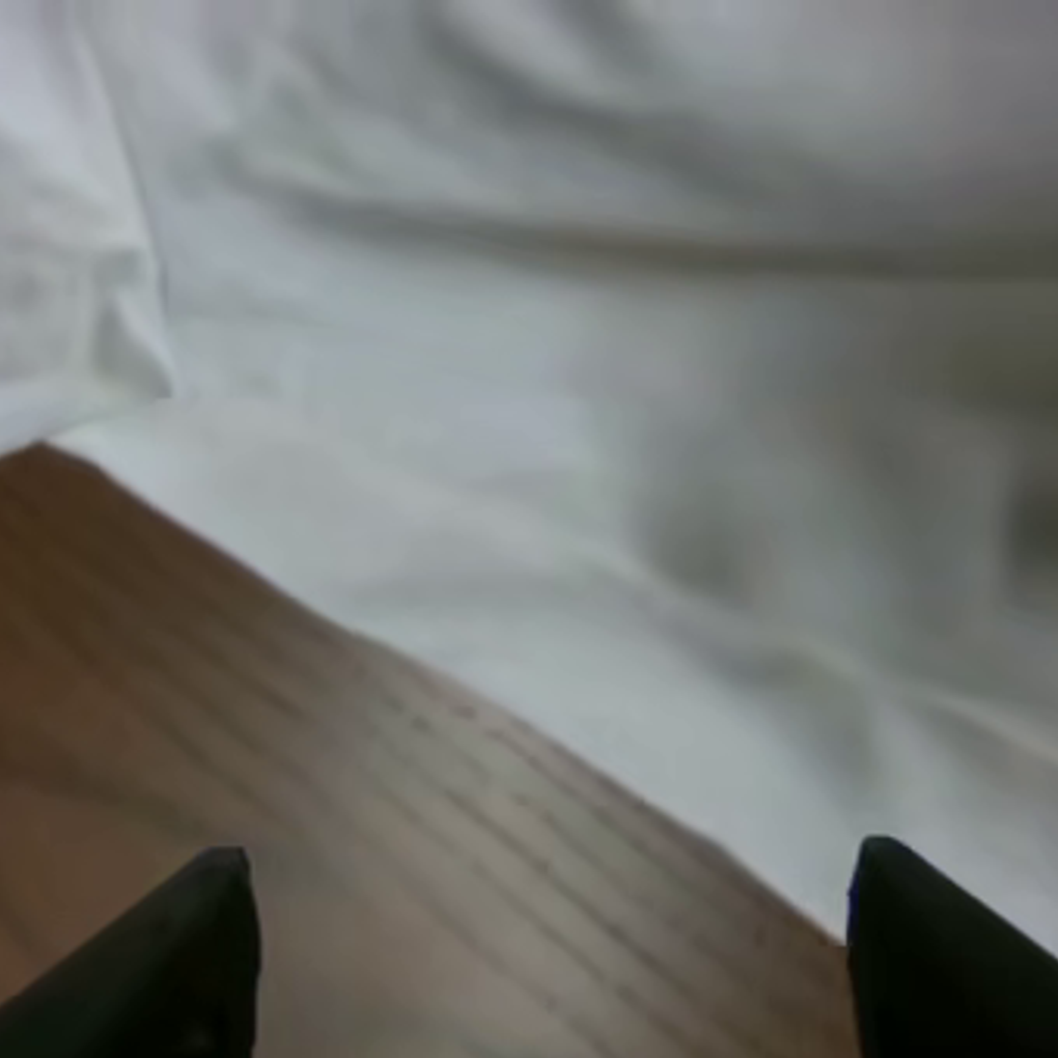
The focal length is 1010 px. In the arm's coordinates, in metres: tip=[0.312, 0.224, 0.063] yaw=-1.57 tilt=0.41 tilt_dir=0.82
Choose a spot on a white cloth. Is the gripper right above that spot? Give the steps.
White cloth: pixel (1022, 574)
Where the gripper would land: (683, 705)
Gap right in the picture ≈ 0.048 m
Gap up in the picture ≈ 0.024 m
Picture right, in the arm's axes = (cos(yaw), sin(yaw)) = (cos(-1.57), sin(-1.57)) = (0.001, -1.000)
Picture up, in the arm's axes = (-sin(yaw), cos(yaw)) = (1.000, 0.001)
Move = gap right · picture right + gap up · picture up = 0.048 · (0.001, -1.000) + 0.024 · (1.000, 0.001) = (0.024, -0.048) m
Target = tip + move = (0.312, 0.224) + (0.024, -0.048) = (0.336, 0.176) m
Length of the move = √(0.024² + (-0.048)²) = 0.054 m
Lined up (within 0.02 m)? 0.054 ≥ 0.02, so no
